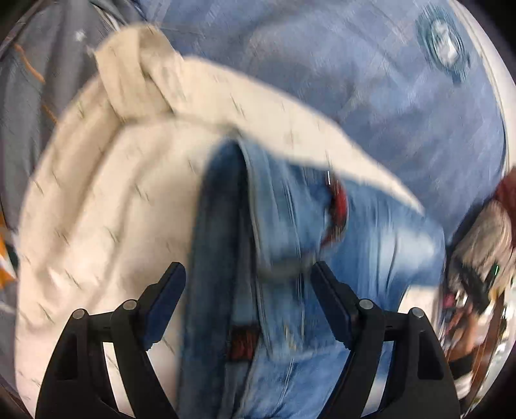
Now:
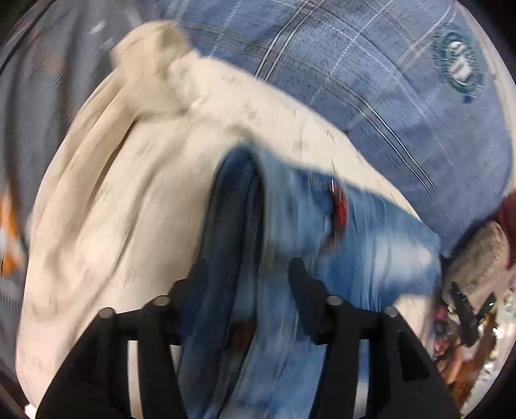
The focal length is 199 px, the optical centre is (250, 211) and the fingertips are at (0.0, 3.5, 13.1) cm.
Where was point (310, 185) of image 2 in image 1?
[305, 179]
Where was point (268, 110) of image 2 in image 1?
[255, 105]
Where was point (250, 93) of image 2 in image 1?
[236, 90]
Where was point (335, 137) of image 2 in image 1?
[327, 128]
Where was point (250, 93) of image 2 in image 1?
[235, 89]
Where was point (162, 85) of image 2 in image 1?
[144, 88]
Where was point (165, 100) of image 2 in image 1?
[148, 103]
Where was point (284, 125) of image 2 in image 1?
[273, 119]
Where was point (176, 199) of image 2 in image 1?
[166, 201]
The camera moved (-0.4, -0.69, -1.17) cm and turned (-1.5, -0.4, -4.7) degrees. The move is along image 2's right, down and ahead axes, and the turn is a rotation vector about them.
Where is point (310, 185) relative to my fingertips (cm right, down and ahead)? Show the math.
Match in image 1: (305, 179)
Lens distortion: small
With the camera's turn undone = (305, 179) rotated by (1.5, 0.4, 4.7) degrees = (309, 178)
Shift in y = 178 - 185 = -7 px, too small to triangulate
Depth by eye ~ 20.0 cm
Right of the camera ~ 6.2 cm
Down from the camera ~ -2.7 cm
Offset = (right, down, depth) - fingertips = (6.2, -2.7, 20.0) - (0.0, 3.5, 13.1) = (6.2, -6.2, 6.9) cm
Would closing now pinch that exact spot? no
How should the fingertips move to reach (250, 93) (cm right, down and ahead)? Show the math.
Match in image 1: (236, 90)
Lens distortion: too large to triangulate
Depth by eye ~ 20.6 cm
Right of the camera ~ -0.1 cm
Down from the camera ~ -13.9 cm
Offset = (right, down, depth) - fingertips = (-0.1, -13.9, 20.6) - (0.0, 3.5, 13.1) = (-0.1, -17.4, 7.5) cm
Would closing now pinch that exact spot? no
